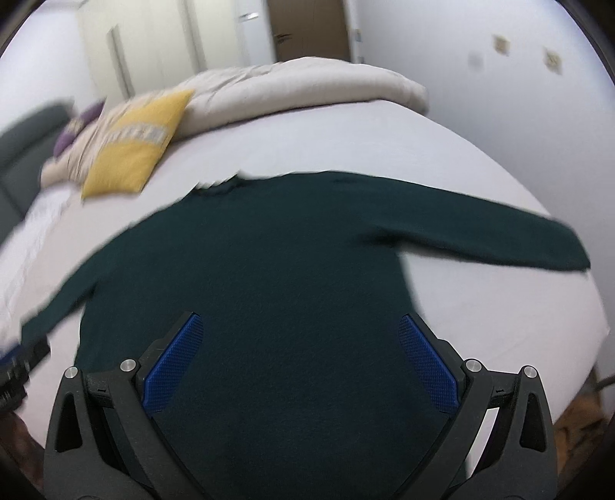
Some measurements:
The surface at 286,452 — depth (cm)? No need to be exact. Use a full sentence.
By my estimate, the surface at 286,452 is 17 cm from the camera.
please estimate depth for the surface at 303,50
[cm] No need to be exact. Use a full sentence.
In camera coordinates, the surface at 303,50 has a depth of 202 cm.
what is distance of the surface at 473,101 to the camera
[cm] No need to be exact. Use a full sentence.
Seen from the camera, the surface at 473,101 lies at a depth of 89 cm.
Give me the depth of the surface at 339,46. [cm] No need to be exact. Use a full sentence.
From the lens, the surface at 339,46 is about 200 cm away.
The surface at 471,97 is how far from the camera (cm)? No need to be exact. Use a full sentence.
The range from the camera to the surface at 471,97 is 88 cm.
